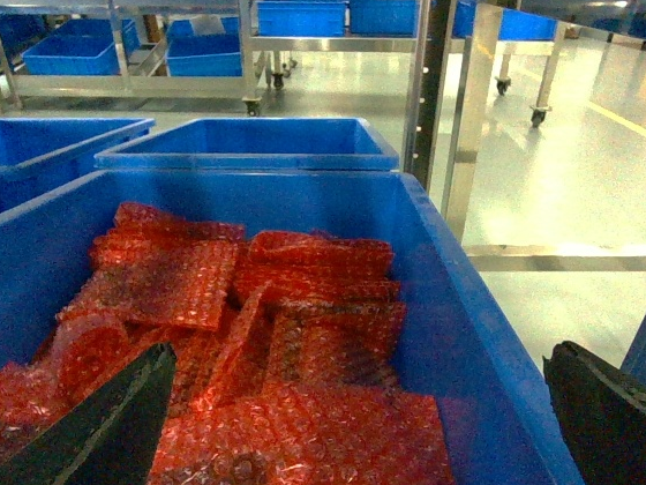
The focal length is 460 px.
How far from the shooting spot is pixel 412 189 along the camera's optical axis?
17.75 inches

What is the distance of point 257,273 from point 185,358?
0.375ft

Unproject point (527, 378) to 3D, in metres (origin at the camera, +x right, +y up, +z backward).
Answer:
(0.080, -0.053, -0.181)

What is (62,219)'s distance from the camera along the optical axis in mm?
416

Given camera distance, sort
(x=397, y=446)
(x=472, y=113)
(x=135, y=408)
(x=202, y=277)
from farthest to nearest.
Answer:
(x=472, y=113), (x=202, y=277), (x=397, y=446), (x=135, y=408)

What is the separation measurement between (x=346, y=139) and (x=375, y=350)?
61.5 cm

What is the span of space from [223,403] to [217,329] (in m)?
0.094

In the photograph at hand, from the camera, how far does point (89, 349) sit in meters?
0.317

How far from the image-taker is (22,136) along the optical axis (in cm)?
94.6

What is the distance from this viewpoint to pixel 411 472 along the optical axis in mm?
214

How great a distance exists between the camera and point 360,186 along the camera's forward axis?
0.509m

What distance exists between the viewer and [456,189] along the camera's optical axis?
0.795 meters

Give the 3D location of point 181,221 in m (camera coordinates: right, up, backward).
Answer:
(-0.147, 0.022, -0.479)

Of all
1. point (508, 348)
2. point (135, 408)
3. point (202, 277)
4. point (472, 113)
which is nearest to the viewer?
point (135, 408)

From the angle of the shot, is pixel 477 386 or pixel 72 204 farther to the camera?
pixel 72 204

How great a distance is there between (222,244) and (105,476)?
1.282ft

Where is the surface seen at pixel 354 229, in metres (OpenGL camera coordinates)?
(0.036, 0.015, -0.526)

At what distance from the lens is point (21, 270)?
14.12 inches

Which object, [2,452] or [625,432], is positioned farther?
[2,452]

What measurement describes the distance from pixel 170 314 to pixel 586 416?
1.054 feet

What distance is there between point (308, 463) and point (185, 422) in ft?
0.261

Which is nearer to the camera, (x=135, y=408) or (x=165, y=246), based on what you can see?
(x=135, y=408)

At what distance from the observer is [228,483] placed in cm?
21.5
